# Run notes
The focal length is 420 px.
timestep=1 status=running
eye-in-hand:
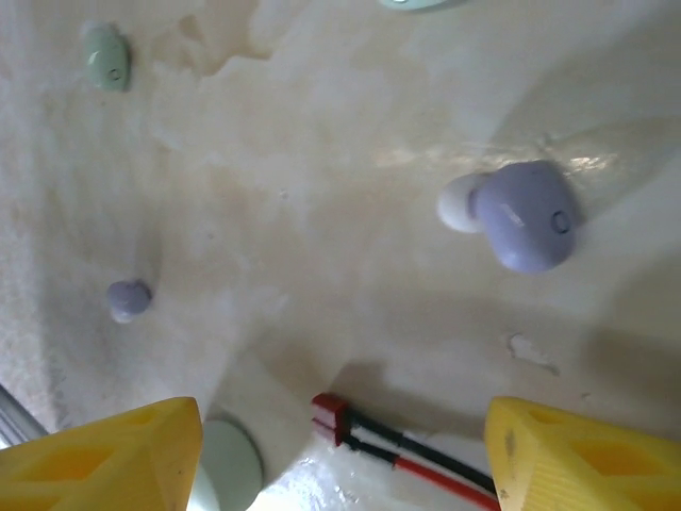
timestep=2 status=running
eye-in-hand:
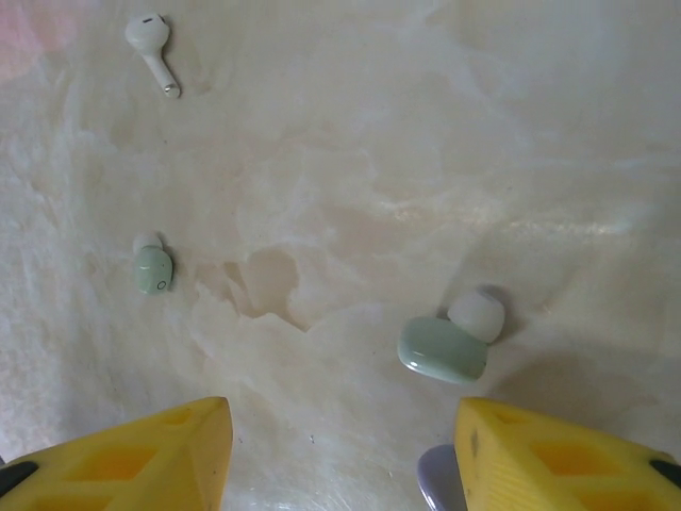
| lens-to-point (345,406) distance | 13.3 cm |
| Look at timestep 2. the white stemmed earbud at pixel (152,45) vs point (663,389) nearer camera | point (663,389) |
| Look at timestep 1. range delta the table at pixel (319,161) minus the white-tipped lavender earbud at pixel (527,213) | 4.3 cm |
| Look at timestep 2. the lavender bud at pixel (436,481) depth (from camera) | 10.4 cm |
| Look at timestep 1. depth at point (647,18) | 7.0 cm |
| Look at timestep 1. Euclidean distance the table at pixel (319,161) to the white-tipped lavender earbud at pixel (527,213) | 6.2 cm |
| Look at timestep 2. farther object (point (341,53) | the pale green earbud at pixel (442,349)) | point (341,53) |
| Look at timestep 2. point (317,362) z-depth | 13.8 cm |
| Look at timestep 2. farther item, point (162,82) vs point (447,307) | point (162,82) |
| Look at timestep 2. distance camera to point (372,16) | 10.8 cm |
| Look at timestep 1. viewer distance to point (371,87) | 10.3 cm |
